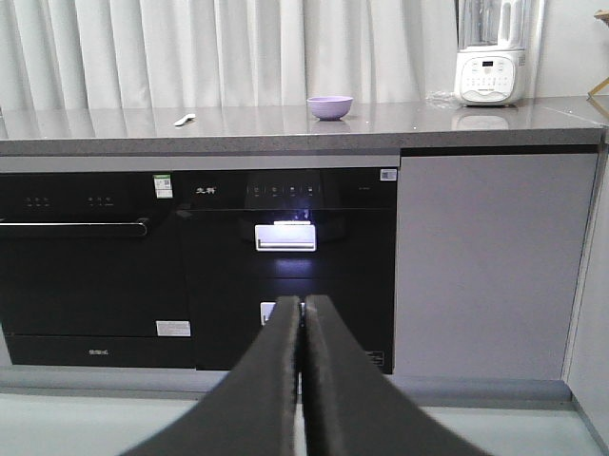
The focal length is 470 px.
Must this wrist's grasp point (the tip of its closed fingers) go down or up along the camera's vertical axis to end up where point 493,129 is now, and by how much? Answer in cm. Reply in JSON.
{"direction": "up", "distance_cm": 22.5}

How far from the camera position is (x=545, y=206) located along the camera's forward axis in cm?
115.1

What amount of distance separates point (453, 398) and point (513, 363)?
0.662ft

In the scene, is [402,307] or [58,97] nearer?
[402,307]

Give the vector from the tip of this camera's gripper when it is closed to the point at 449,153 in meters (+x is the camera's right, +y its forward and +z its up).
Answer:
(0.352, 1.009, 0.174)

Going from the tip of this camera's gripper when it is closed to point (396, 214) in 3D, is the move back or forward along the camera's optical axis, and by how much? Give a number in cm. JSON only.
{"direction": "forward", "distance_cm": 107.7}

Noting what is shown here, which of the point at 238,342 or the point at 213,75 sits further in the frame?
the point at 213,75

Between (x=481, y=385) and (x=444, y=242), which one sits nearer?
(x=444, y=242)

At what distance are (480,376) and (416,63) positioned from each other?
3.462 feet

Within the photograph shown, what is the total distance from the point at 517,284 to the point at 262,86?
3.553 ft

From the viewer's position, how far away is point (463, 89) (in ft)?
4.736

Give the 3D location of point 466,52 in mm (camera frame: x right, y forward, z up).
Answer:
(494, 1421, 485)

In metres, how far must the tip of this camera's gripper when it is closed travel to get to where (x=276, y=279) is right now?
1.189

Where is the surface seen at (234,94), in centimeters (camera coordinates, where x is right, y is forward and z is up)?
(-25.3, 175.4, 44.5)

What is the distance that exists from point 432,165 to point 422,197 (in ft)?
0.273

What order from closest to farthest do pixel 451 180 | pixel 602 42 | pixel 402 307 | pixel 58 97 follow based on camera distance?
pixel 451 180, pixel 402 307, pixel 602 42, pixel 58 97

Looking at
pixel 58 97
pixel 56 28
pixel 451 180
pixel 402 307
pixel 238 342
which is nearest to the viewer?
pixel 451 180

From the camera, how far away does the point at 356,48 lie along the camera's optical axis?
1.678 metres

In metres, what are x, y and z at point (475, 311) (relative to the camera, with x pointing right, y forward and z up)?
(0.465, 1.271, -0.264)

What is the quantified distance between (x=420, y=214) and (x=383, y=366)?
47.9 centimetres

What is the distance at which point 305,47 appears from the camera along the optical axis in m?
1.676

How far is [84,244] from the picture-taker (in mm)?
1307

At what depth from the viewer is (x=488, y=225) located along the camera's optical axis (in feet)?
3.878

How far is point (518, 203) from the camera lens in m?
1.155

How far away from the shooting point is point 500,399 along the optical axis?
53.87 inches

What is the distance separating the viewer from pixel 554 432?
1.269m

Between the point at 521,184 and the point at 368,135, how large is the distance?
38.8 cm
